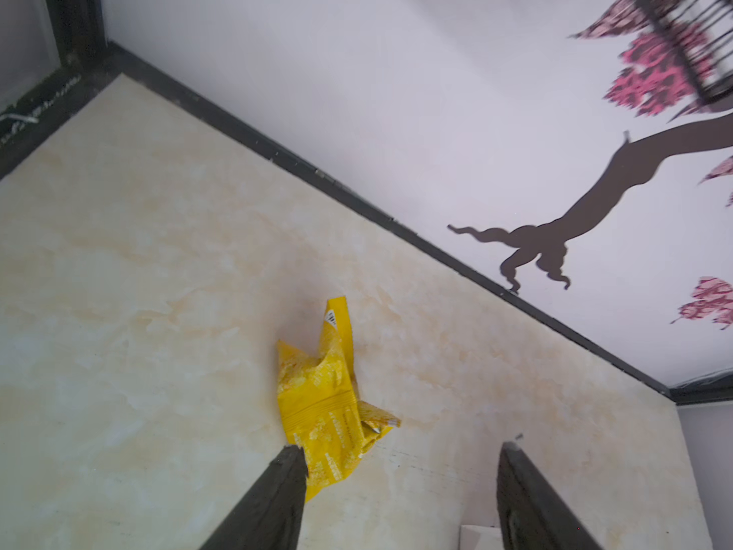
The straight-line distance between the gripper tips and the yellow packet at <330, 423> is 19.0 cm.
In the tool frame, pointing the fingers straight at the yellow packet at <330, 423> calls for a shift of 5.1 cm to the left and 13.0 cm down.
